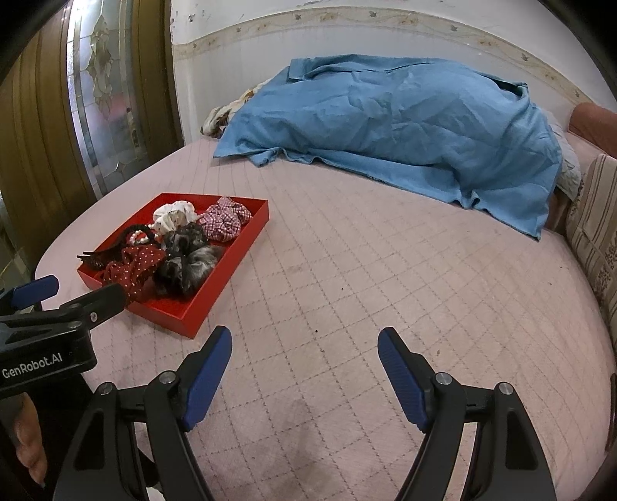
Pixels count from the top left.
Subtracting the depth of pixel x=173, y=375 from that of pixel x=113, y=327 gives 14.4 cm.
The range from the camera to pixel x=374, y=289 is 27.5 cm.
Pixel x=459, y=223 appears at a camera distance of 38.7 cm.
Measured point to point, pixel x=313, y=282 and pixel x=459, y=223 are 32.7 cm apart.
Pixel x=113, y=344 appears at a camera distance of 19.9 cm.
The picture puts pixel x=236, y=195 at a depth of 44.2 cm.
Measured from the camera, pixel x=313, y=282 is 28.2 cm away.
